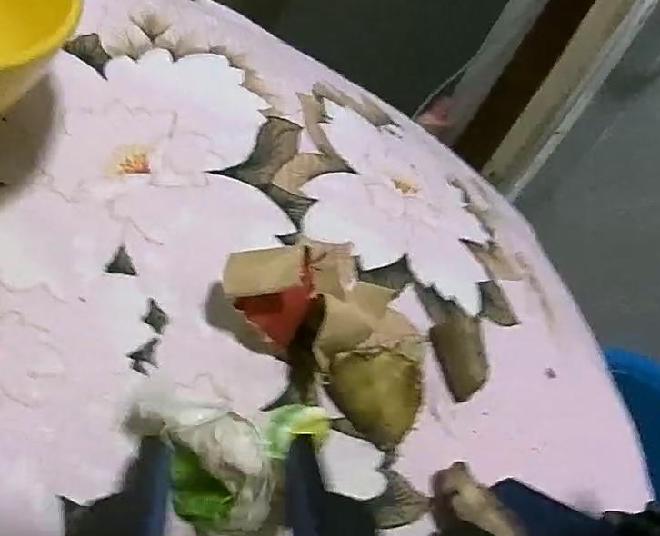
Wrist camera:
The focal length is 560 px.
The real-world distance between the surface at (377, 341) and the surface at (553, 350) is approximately 0.115 m.
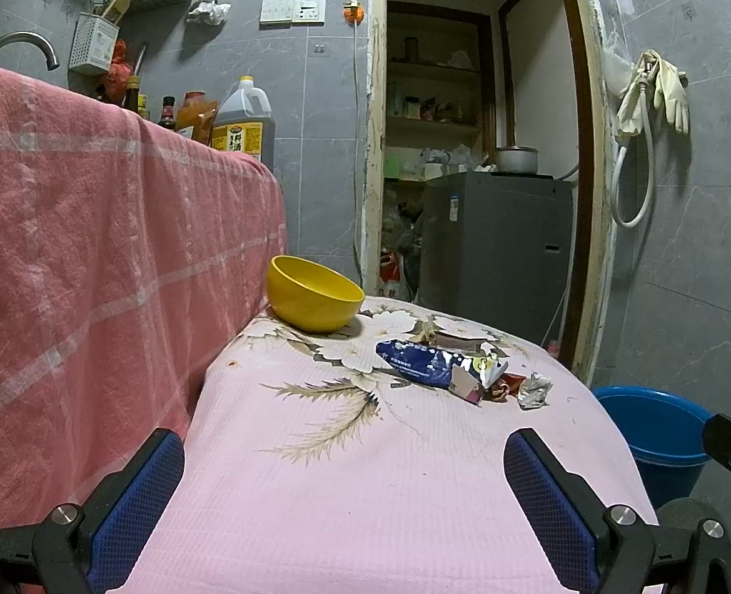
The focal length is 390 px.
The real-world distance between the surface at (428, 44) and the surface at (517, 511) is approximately 2.483 m.
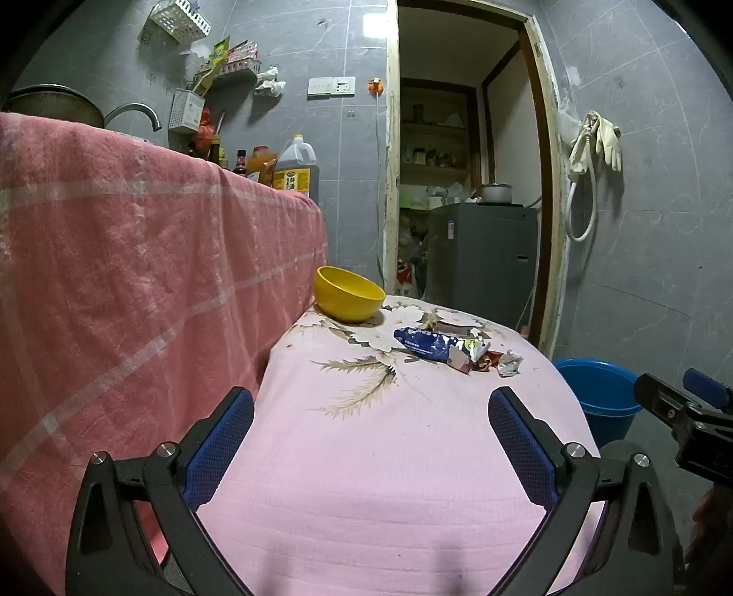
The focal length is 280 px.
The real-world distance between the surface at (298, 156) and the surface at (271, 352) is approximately 0.626 m.
